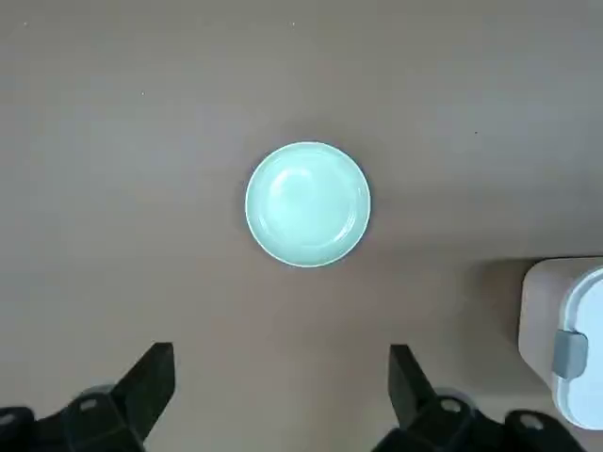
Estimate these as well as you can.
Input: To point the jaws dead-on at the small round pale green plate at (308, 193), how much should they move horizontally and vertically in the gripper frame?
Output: Right: 0.9 cm; up: 5.6 cm.
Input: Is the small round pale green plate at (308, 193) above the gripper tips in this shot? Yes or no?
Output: Yes.
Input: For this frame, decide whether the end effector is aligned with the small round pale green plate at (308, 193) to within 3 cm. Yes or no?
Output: No.
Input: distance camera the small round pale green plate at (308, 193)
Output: 59.0 cm.
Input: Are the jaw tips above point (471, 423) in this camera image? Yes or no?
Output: Yes.
